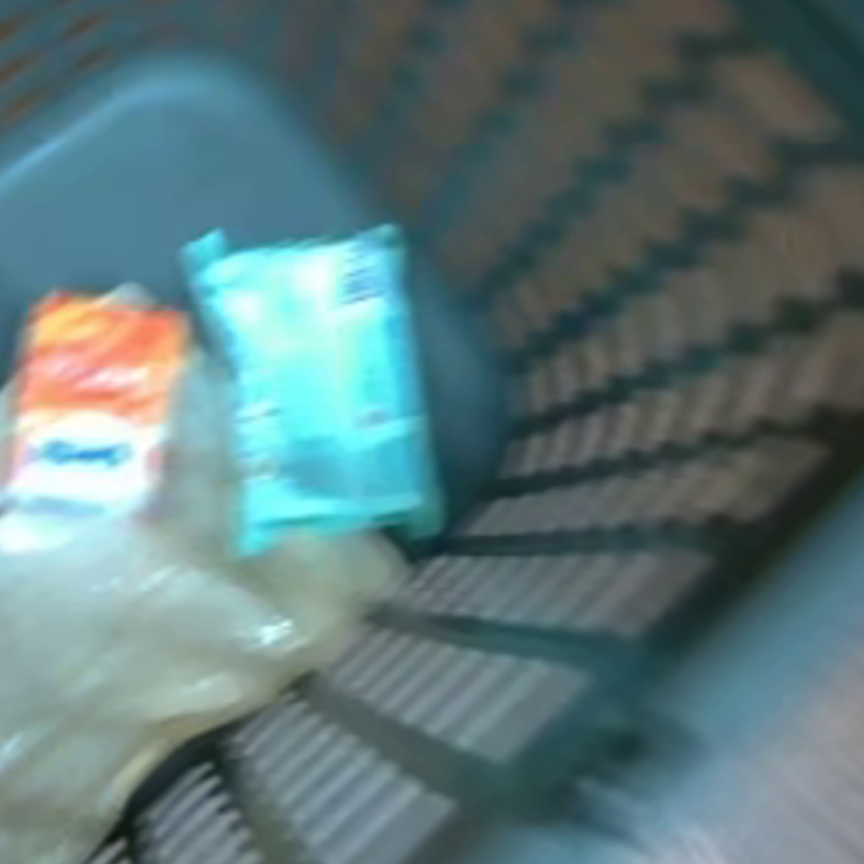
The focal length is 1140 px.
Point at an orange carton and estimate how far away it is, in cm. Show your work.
Location: (106, 348)
Edges: (82, 510), (112, 302)
Apparent span = √((112 - 82)² + (510 - 302)²) = 210 px
Real span ≈ 7.6 cm
Distance from the camera = focal length × real span / apparent span = 1140 × 7.6 / 210 = 41.3 cm
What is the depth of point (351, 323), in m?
0.43
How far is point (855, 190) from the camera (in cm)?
26.2
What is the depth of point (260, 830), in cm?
28.5
